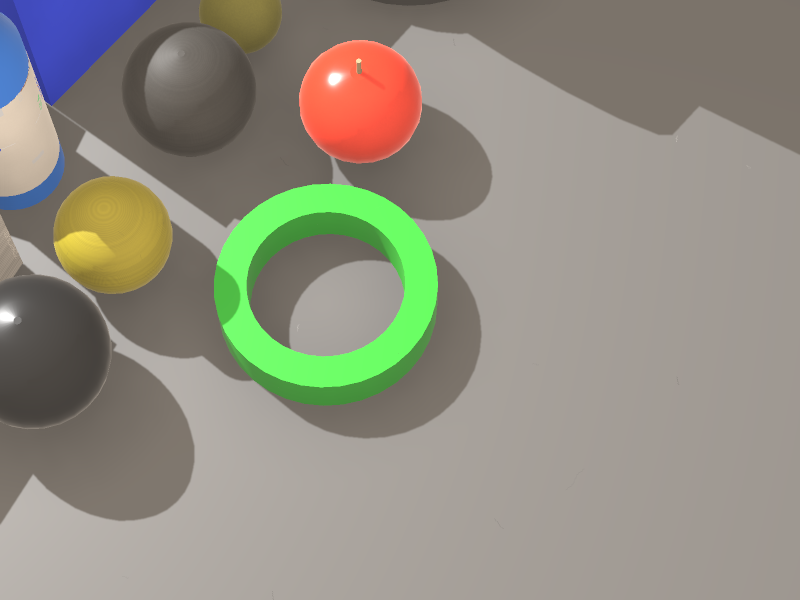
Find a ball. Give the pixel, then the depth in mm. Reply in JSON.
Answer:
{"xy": [49, 351], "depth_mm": 777}

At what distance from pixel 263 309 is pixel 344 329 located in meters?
0.041

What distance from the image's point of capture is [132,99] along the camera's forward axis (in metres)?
0.849

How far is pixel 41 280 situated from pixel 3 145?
73 mm

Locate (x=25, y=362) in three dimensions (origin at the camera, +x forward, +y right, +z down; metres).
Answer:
(0.774, -0.166, 0.028)

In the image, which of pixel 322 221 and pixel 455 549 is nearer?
pixel 455 549

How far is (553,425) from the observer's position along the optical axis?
831mm

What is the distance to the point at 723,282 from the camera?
2.827 ft

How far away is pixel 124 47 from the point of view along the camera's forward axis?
919mm

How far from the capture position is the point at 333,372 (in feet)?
2.681

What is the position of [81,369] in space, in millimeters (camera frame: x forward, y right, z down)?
(787, -143, 31)

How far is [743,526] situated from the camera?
31.91 inches

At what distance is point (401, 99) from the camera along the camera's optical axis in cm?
85.0

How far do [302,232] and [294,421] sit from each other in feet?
0.320

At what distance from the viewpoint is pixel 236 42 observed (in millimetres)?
866

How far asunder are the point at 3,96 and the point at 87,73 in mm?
125

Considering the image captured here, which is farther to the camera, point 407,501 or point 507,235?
point 507,235
